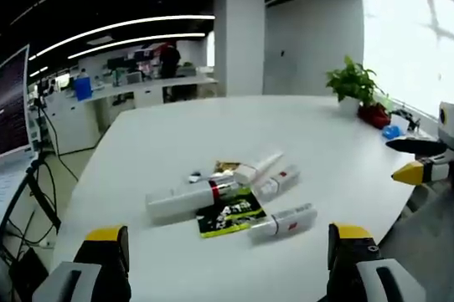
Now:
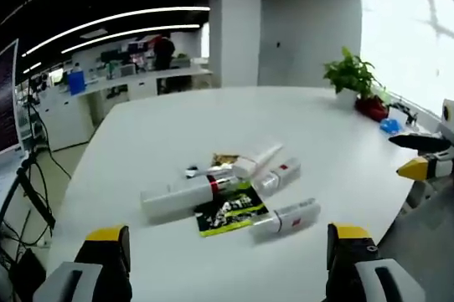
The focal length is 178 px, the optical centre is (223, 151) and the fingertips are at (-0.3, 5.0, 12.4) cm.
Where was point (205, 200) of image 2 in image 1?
[207, 204]
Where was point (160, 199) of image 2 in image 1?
[163, 202]
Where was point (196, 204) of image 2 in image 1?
[198, 207]
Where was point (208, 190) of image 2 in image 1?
[209, 195]
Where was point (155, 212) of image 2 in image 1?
[159, 214]
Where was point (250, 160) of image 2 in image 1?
[250, 167]
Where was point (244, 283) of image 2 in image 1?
[240, 282]
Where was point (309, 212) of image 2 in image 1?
[305, 217]
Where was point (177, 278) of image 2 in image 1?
[176, 277]
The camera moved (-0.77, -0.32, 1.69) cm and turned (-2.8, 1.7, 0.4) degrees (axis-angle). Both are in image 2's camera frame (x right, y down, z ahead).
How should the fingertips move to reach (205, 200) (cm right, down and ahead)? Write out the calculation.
Match in image 1: (207, 204)
Lens distortion: small
Corrected for the turn = (207, 204) rotated by (2.8, -1.7, -0.4) degrees = (202, 195)
Disparity in y = 195 - 200 = -5 px, too small to triangulate
Estimated depth ~ 28.8 cm
Right of the camera ~ -3.0 cm
Down from the camera ~ 8.1 cm
From the fingertips = (right, down, depth) - fingertips = (-3.0, 8.1, 28.8) - (-0.3, 5.0, 12.4) = (-2.7, 3.1, 16.4) cm
Between the fingers? no
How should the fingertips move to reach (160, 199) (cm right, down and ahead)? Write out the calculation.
Match in image 1: (163, 202)
Lens distortion: small
Corrected for the turn = (163, 202) rotated by (2.8, -1.7, -0.4) degrees = (158, 194)
Disparity in y = 194 - 199 = -5 px, too small to triangulate
Estimated depth ~ 26.5 cm
Right of the camera ~ -10.1 cm
Down from the camera ~ 7.6 cm
From the fingertips = (right, down, depth) - fingertips = (-10.1, 7.6, 26.5) - (-0.3, 5.0, 12.4) = (-9.8, 2.6, 14.1) cm
Between the fingers? no
